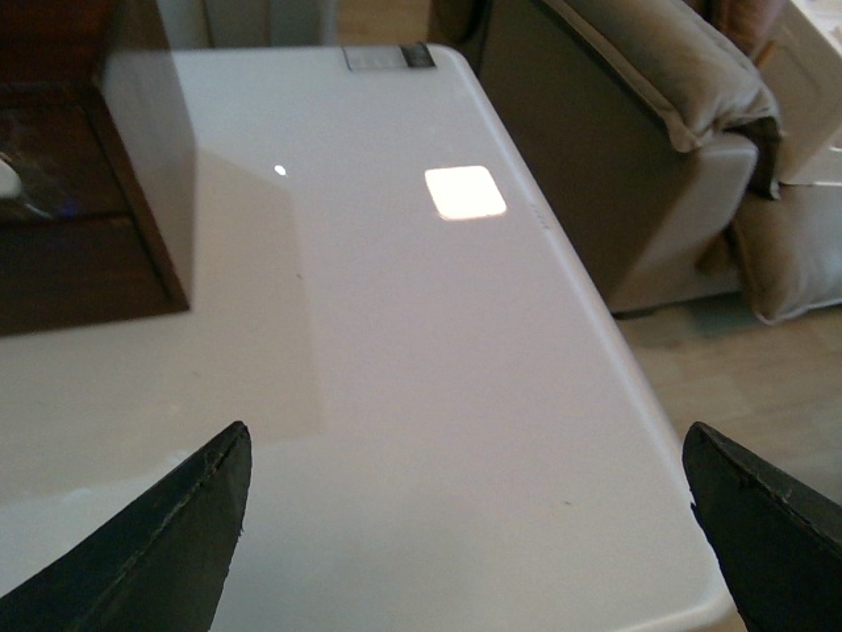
With 50 centimeters more along my pointing direction, would I still be short of the chest at (x=79, y=184)?
A: Yes B: No
Answer: B: No
Give me the side offset to the chest at (x=79, y=184), measured from the fingertips.
A: right by 22.4 centimeters B: left by 22.4 centimeters
Answer: B: left by 22.4 centimeters
